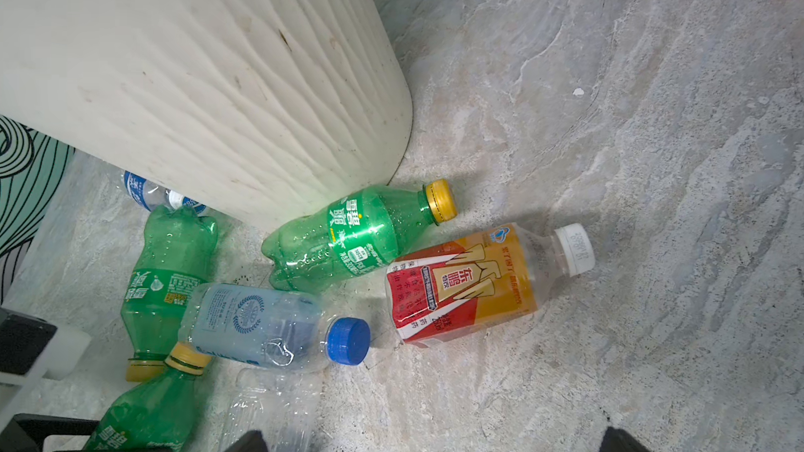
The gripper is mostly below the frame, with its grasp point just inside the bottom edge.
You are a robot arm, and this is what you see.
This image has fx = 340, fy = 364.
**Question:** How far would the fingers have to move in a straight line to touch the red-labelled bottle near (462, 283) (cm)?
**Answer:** 12.0 cm

